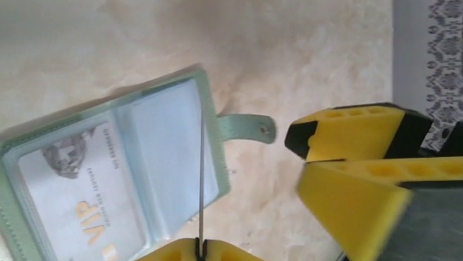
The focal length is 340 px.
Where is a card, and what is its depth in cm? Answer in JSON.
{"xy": [77, 180], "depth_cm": 18.2}
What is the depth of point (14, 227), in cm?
16.5
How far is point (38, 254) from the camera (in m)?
0.172
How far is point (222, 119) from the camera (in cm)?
27.2
